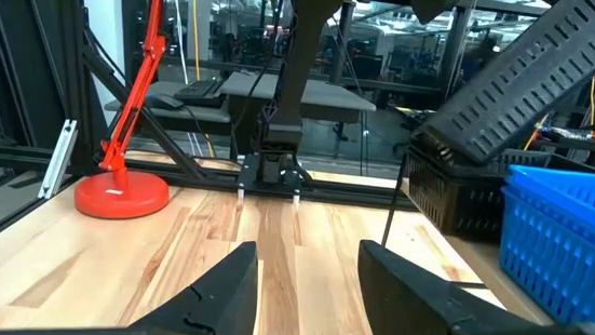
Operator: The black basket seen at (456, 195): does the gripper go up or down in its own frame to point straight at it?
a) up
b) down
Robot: b
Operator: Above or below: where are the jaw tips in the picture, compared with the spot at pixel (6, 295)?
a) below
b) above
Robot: b
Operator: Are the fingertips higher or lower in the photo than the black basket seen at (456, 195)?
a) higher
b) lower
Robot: b
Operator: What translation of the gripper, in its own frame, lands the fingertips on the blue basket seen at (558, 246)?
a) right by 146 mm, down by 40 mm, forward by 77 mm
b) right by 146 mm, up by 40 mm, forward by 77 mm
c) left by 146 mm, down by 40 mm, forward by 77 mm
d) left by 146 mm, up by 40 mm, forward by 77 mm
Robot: a
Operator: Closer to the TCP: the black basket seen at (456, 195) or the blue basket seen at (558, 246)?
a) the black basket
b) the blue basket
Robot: b
